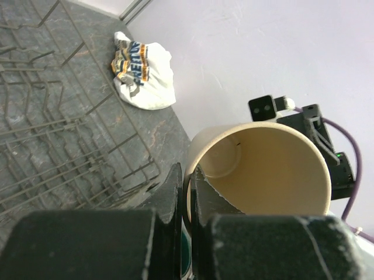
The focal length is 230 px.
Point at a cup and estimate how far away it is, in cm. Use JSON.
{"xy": [263, 169], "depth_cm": 19.4}
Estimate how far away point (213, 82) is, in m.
0.738
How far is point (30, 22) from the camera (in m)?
0.439
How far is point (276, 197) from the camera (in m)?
0.171
